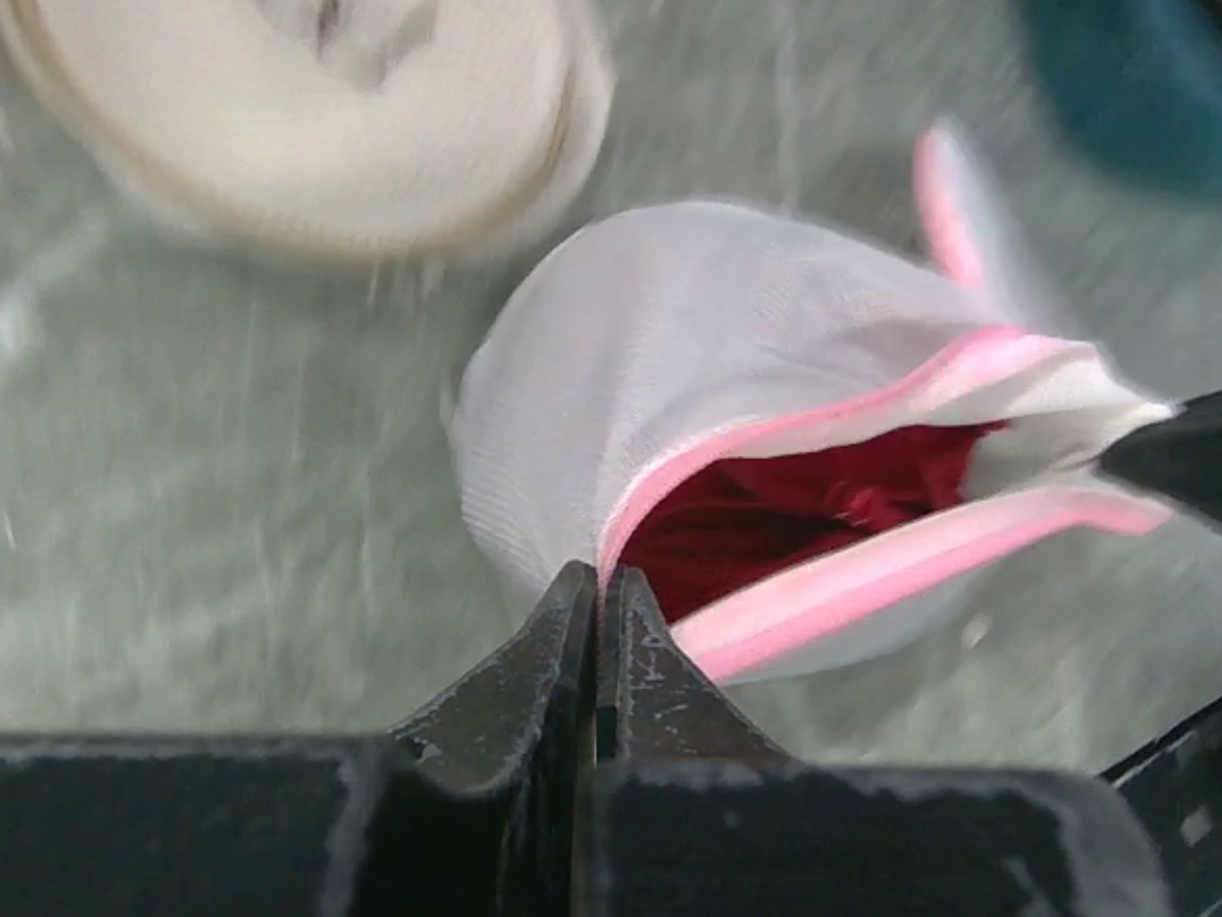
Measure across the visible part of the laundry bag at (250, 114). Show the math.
Actual span: about 17.4 cm
Opposite edges: (55, 114), (607, 114)
Span in pixels = 607 - 55 = 552 px
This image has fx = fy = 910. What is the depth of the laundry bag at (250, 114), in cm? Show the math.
Depth = focal length * actual span / span in pixels = 910 * 17.4 / 552 = 28.7 cm
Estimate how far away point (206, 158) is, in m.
0.247
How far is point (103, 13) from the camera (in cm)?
24.6
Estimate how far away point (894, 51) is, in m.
0.416
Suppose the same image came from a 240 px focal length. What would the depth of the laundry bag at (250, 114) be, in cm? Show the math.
Depth = focal length * actual span / span in pixels = 240 * 17.4 / 552 = 7.6 cm
